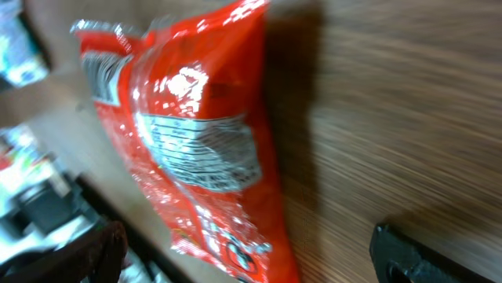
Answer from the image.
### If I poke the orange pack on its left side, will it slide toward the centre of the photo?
yes

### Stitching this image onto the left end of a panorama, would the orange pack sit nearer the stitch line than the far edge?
no

